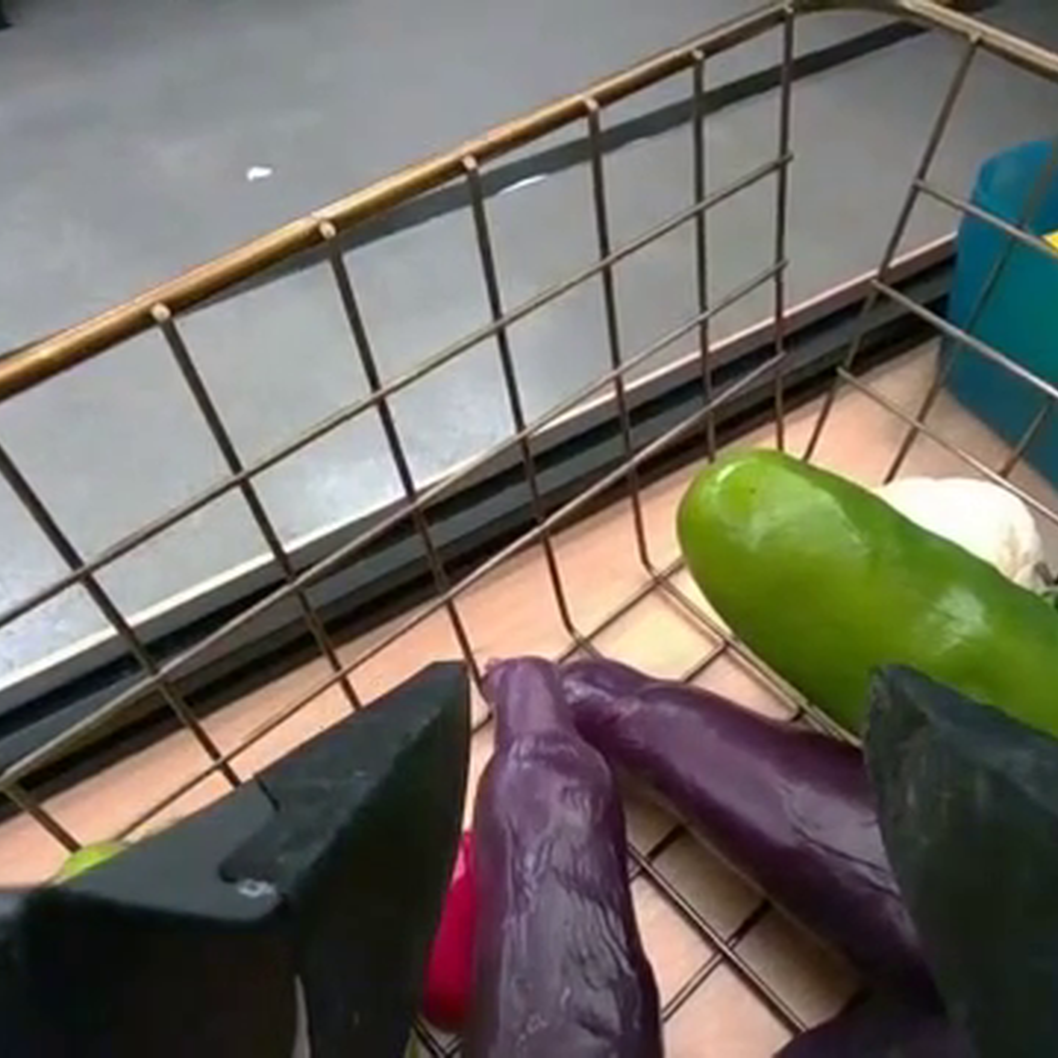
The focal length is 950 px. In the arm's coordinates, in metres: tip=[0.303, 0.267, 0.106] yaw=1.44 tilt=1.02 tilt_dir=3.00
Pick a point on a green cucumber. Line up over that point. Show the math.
Green cucumber: pixel (936, 630)
Where the gripper would land: (644, 908)
Gap right in the image ≈ 0.054 m
Gap up in the image ≈ 0.043 m
Image right, in the arm's axes = (cos(yaw), sin(yaw)) = (cos(1.44), sin(1.44)) = (0.130, 0.991)
Image up, in the arm's axes = (-sin(yaw), cos(yaw)) = (-0.991, 0.130)
Move = gap right · image right + gap up · image up = 0.054 · (0.130, 0.991) + 0.043 · (-0.991, 0.130) = (-0.036, 0.059) m
Target = tip + move = (0.303, 0.267) + (-0.036, 0.059) = (0.267, 0.326) m
Length of the move = √((-0.036)² + 0.059²) = 0.069 m
Lined up before the move (within 0.02 m)? 0.069 ≥ 0.02, so no
